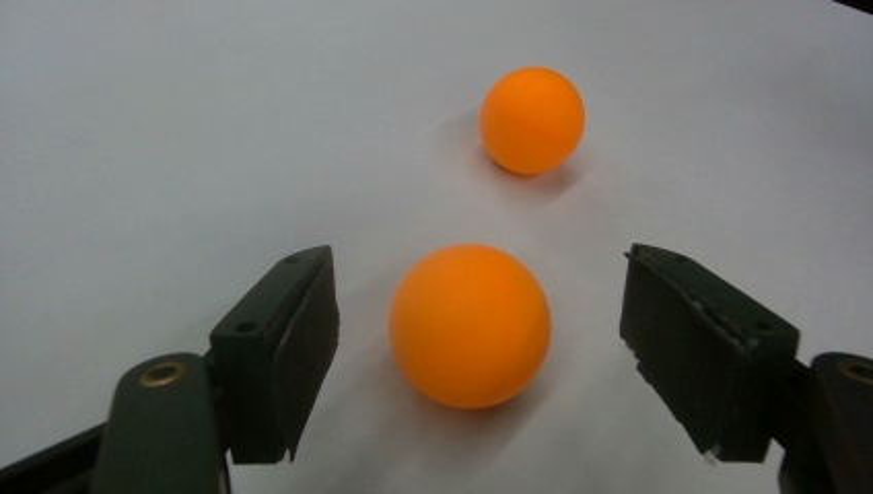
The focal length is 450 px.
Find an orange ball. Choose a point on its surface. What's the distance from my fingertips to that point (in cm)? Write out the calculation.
Where the fingertips would meet: at (474, 276), depth ≈ 11.4 cm
Orange ball: at (470, 324), depth ≈ 9.5 cm
Ahead = object depth - fingertip depth = 9.5 - 11.4 = -1.9 cm
Right of the fingertips ≈ -0.3 cm
Down from the fingertips ≈ 0.9 cm
Straight-line distance = √(ahead² + right² + down²) = √((-1.9)² + (-0.3)² + 0.9²) = 2.1 cm
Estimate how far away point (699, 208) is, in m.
0.182
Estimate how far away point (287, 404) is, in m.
0.071
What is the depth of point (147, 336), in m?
0.122
